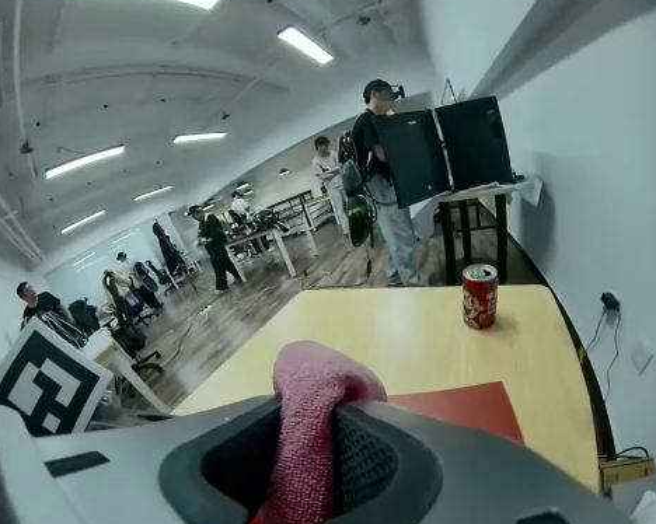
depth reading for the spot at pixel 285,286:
271 centimeters
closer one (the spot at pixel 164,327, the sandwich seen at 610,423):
no sandwich in this image
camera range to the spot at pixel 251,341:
46 centimeters
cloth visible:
1
